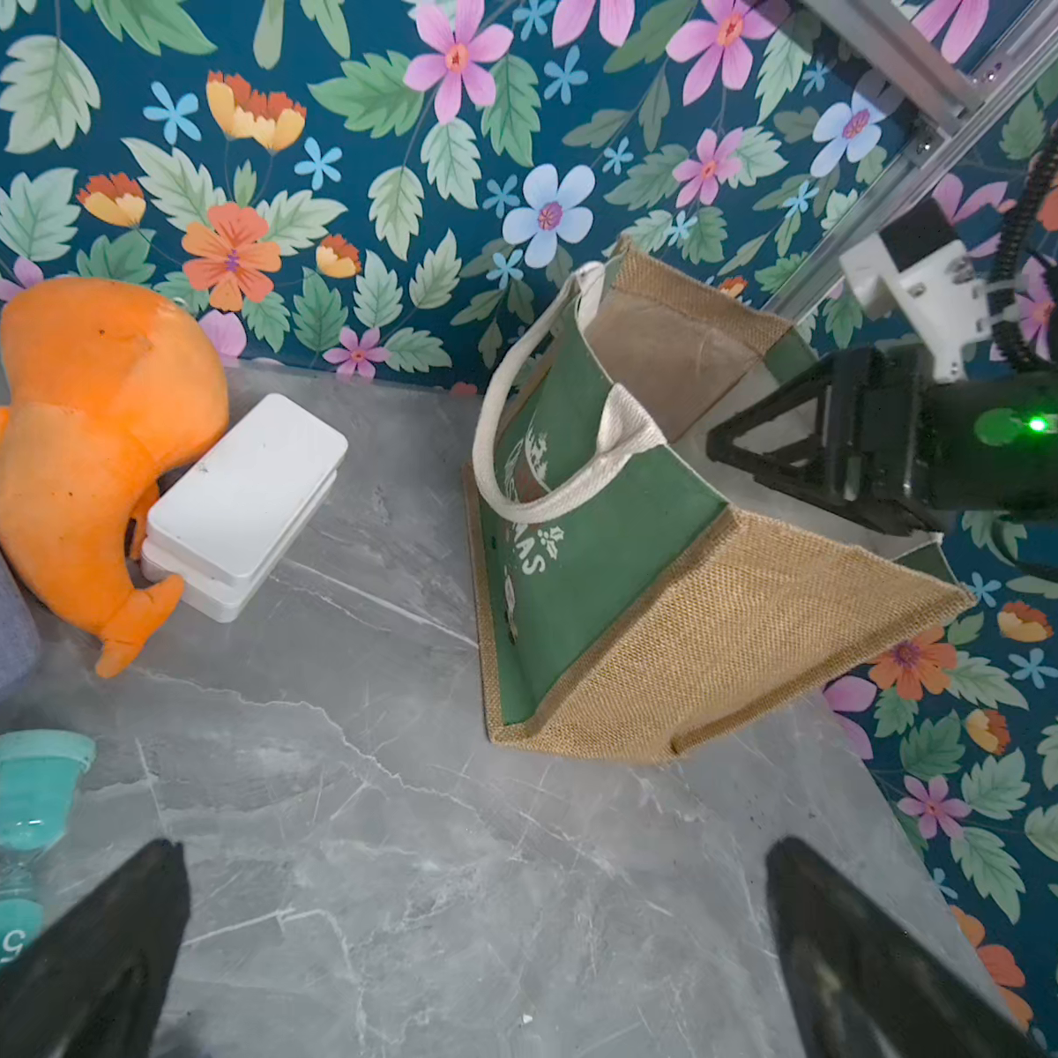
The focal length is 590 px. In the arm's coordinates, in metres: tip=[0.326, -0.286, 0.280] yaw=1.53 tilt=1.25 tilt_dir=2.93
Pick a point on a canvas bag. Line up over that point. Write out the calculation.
Canvas bag: pixel (669, 611)
Spot straight below the gripper: (215, 1025)
Gap right in the picture ≈ 0.152 m
Gap up in the picture ≈ 0.150 m
Picture right, in the arm's axes = (cos(yaw), sin(yaw)) = (cos(1.53), sin(1.53)) = (0.041, 0.999)
Picture up, in the arm's axes = (-sin(yaw), cos(yaw)) = (-0.999, 0.041)
Move = gap right × picture right + gap up × picture up = 0.152 × (0.041, 0.999) + 0.150 × (-0.999, 0.041) = (-0.144, 0.158) m
Target = tip + move = (0.326, -0.286) + (-0.144, 0.158) = (0.182, -0.128) m
Distance to move = √((-0.144)² + 0.158²) = 0.214 m
Already lined up (within 0.02 m)? 0.214 ≥ 0.02, so no
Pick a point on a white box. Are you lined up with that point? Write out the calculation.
White box: pixel (228, 519)
Spot straight below the gripper: (215, 1025)
Gap right in the picture ≈ -0.066 m (measured in the arm's xy plane; from this camera angle, the point appears right of the landing spot)
Gap up in the picture ≈ 0.216 m
Picture right, in the arm's axes = (cos(yaw), sin(yaw)) = (cos(1.53), sin(1.53)) = (0.041, 0.999)
Picture up, in the arm's axes = (-sin(yaw), cos(yaw)) = (-0.999, 0.041)
Move = gap right × picture right + gap up × picture up = -0.066 × (0.041, 0.999) + 0.216 × (-0.999, 0.041) = (-0.218, -0.057) m
Target = tip + move = (0.326, -0.286) + (-0.218, -0.057) = (0.108, -0.343) m
Distance to move = √((-0.218)² + (-0.057)²) = 0.225 m
Lined up (within 0.02 m)? 0.225 ≥ 0.02, so no
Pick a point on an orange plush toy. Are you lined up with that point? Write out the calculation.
Orange plush toy: pixel (117, 380)
Spot straight below the gripper: (215, 1025)
Gap right in the picture ≈ -0.142 m
Gap up in the picture ≈ 0.256 m
Picture right, in the arm's axes = (cos(yaw), sin(yaw)) = (cos(1.53), sin(1.53)) = (0.041, 0.999)
Picture up, in the arm's axes = (-sin(yaw), cos(yaw)) = (-0.999, 0.041)
Move = gap right × picture right + gap up × picture up = -0.142 × (0.041, 0.999) + 0.256 × (-0.999, 0.041) = (-0.262, -0.131) m
Target = tip + move = (0.326, -0.286) + (-0.262, -0.131) = (0.064, -0.417) m
Distance to move = √((-0.262)² + (-0.131)²) = 0.293 m
Lined up (within 0.02 m)? 0.293 ≥ 0.02, so no
